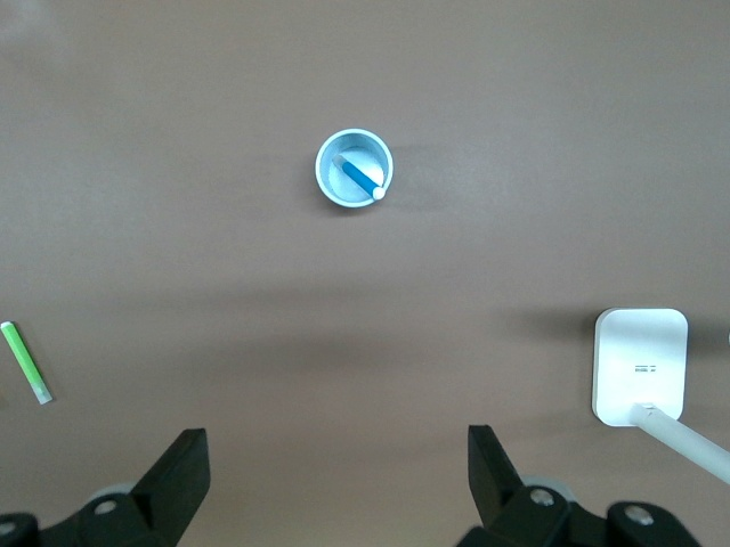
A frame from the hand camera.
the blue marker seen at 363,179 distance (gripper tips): 42.1 centimetres
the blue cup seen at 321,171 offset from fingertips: left: 4.1 centimetres, up: 14.1 centimetres and forward: 38.2 centimetres
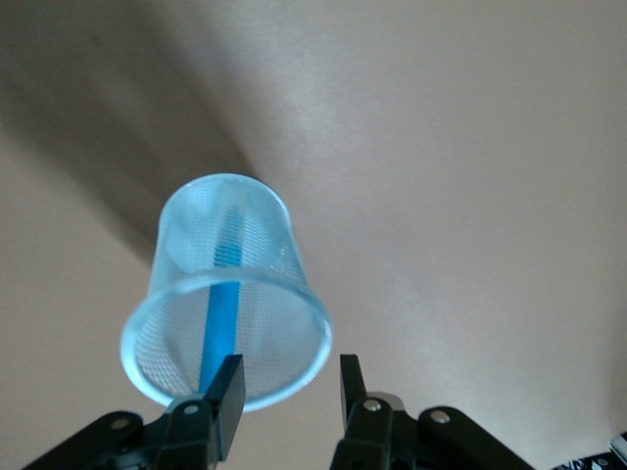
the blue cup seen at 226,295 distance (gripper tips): 5.0 centimetres
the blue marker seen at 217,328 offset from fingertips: left: 3.5 centimetres, up: 1.4 centimetres and forward: 1.8 centimetres
